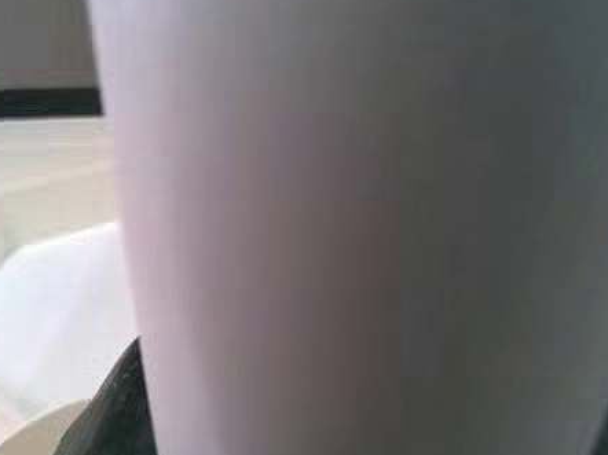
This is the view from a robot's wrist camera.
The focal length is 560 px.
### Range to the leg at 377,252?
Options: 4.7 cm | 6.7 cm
4.7 cm

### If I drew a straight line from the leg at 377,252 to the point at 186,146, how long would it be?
1.9 cm

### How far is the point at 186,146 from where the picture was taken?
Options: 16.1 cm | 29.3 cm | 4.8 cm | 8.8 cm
4.8 cm

